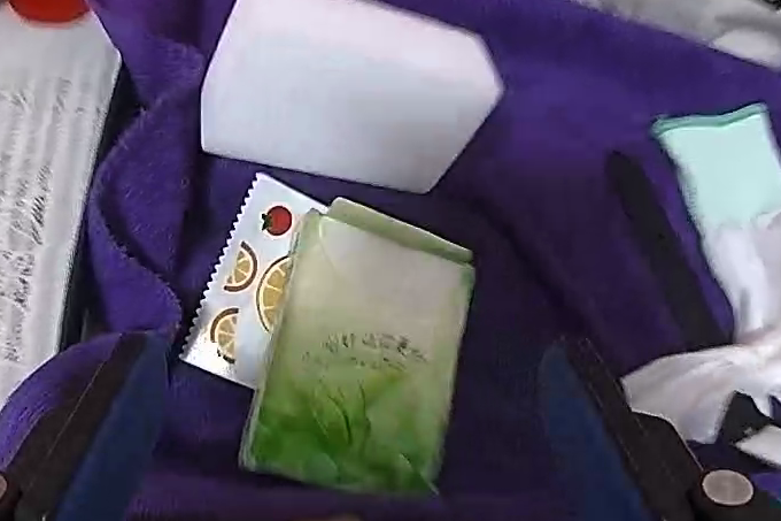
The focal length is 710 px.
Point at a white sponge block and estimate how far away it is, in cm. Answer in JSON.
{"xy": [342, 87], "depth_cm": 20.5}
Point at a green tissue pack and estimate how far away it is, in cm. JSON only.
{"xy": [360, 369], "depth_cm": 18.3}
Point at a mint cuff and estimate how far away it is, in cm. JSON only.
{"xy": [735, 169], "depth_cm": 29.8}
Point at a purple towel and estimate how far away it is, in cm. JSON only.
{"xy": [549, 82], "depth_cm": 30.6}
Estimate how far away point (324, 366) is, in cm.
18.0
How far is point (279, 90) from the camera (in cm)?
20.1
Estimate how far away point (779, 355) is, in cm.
22.9
